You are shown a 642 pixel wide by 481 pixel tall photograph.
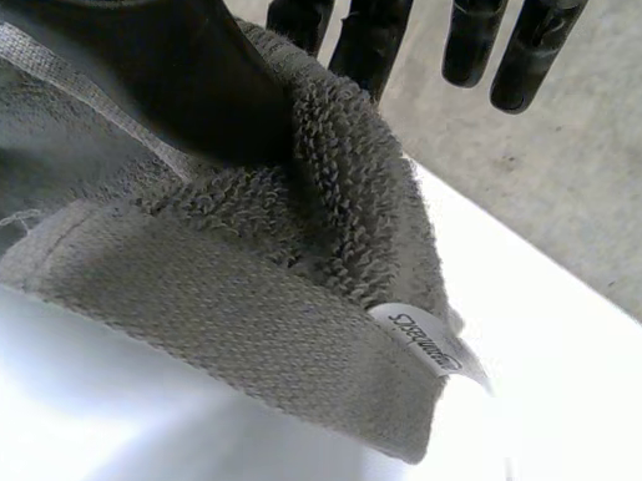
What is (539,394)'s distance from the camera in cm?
41.6

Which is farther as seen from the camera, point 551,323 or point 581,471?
point 551,323

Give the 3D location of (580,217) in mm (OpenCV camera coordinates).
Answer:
(321, -29, 606)

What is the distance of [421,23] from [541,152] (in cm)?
24.2

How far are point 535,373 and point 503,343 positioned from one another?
3.6cm

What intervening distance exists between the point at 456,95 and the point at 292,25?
56.0cm

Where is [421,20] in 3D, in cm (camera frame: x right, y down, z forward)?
(14.1, -30.6, 66.7)

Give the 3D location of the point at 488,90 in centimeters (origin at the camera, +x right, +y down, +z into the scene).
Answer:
(22.1, -19.9, 63.9)

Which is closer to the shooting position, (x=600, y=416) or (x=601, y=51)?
(x=600, y=416)

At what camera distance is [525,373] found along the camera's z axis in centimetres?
43.0

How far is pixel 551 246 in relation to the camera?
631 millimetres

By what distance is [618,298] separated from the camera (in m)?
0.600

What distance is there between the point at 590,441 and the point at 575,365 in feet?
0.278

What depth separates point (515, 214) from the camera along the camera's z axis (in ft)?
2.129

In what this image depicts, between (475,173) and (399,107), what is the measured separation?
5.81 inches

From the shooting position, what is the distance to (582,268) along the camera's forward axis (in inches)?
24.27

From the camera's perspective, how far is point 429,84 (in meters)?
0.679

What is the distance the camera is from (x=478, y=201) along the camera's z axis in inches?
26.43

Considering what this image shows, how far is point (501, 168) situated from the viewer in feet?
2.122

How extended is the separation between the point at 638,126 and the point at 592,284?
197mm

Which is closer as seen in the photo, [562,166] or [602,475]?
[602,475]
